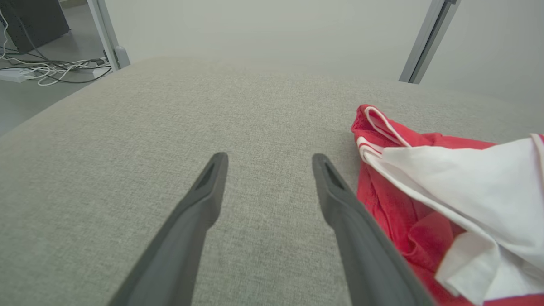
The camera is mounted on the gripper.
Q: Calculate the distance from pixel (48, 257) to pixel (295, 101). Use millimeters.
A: 271
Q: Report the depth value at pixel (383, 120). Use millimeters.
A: 179
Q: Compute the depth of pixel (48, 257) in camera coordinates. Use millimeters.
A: 146
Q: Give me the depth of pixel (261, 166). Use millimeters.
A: 201
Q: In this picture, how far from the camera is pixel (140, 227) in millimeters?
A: 160
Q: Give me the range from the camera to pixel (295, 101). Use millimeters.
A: 291
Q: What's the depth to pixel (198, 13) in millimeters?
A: 665
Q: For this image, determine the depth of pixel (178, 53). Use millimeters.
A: 766
